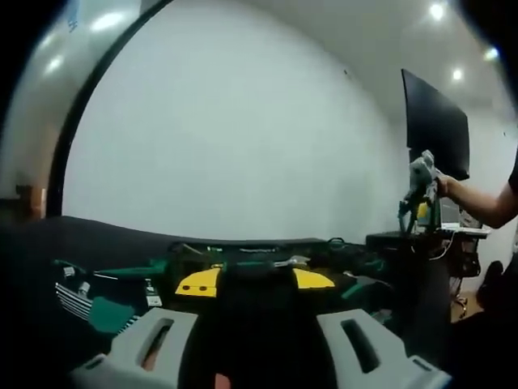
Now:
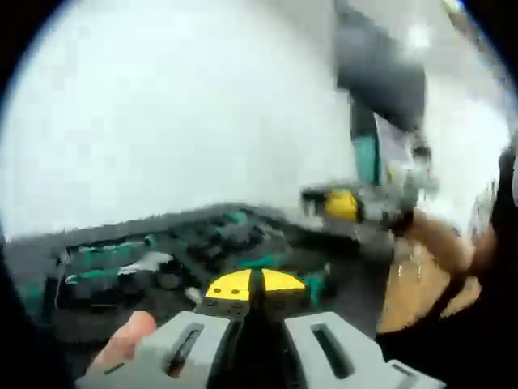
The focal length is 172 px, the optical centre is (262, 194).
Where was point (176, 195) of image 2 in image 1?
[273, 226]
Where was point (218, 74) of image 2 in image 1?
[309, 126]
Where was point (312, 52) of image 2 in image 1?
[372, 104]
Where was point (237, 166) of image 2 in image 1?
[322, 208]
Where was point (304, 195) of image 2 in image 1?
[369, 241]
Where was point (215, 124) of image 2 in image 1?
[308, 169]
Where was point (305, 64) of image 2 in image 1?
[368, 117]
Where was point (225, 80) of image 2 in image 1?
[314, 132]
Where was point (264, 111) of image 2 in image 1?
[342, 161]
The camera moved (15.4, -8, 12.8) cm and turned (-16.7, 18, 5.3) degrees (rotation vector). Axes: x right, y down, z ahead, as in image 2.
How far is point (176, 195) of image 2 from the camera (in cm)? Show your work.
In image 1: (273, 226)
Lens distortion: too large to triangulate
Estimated depth ≈ 62.0 cm
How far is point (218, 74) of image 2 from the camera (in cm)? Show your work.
In image 1: (309, 126)
Lens distortion: too large to triangulate
Estimated depth ≈ 64.3 cm
